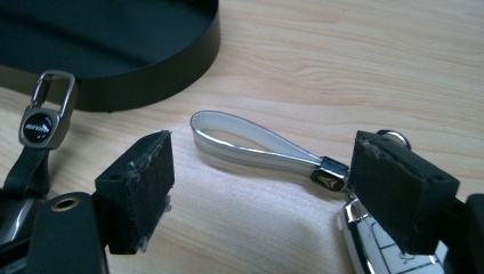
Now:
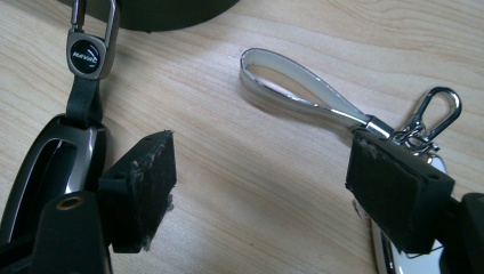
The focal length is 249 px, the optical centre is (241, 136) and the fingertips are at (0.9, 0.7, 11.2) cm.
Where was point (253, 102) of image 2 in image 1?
[209, 162]
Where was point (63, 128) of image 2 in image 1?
out of view
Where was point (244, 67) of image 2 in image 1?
[197, 129]
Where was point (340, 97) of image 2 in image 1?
[293, 145]
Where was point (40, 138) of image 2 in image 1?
out of view
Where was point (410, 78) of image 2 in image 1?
[355, 126]
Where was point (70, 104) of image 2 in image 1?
[10, 176]
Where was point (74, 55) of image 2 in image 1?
[27, 127]
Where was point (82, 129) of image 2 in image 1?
[17, 199]
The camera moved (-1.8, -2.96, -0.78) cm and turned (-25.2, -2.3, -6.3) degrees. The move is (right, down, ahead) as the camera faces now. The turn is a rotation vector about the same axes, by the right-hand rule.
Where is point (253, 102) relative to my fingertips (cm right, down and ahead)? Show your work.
Same point in image 1: (209, 162)
Lens distortion: small
Without the rotation = (209, 162) rotated by (25.2, 2.3, 6.3) degrees = (221, 46)
Parallax in y = 46 - 102 = -56 px
Pixels from centre = 46 - 136 = -90 px
Depth = (focal length * move down - pixels from centre * move ahead) / parallax = (249 * (-2.96) - (-90) * (-0.78)) / (-56) = (-737.04 - 70.2) / (-56) = -807.24 / (-56) = 14.4 cm
Right of the camera = (x - centre x) * depth / focal length = (253 - 241) * 14.4 / 249 = 0.7 cm
Down from the camera = (y - centre y) * depth / focal length = (102 - 136) * 14.4 / 249 = -2.0 cm
Offset = (right, down, depth) - fingertips = (0.7, -2.0, 14.4) - (0.9, 0.7, 11.2) = (-0.2, -2.7, 3.2) cm
Between the fingers? no
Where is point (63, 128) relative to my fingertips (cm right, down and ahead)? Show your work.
Same point in image 1: out of view, so can't triangulate
Estimated depth ≈ 12.3 cm
Right of the camera = (x - centre x) * depth / focal length = (63 - 241) * 12.3 / 249 = -8.8 cm
Down from the camera = (y - centre y) * depth / focal length = (128 - 136) * 12.3 / 249 = -0.4 cm
Offset = (right, down, depth) - fingertips = (-8.8, -0.4, 12.3) - (0.9, 0.7, 11.2) = (-9.7, -1.1, 1.1) cm
Between the fingers? no
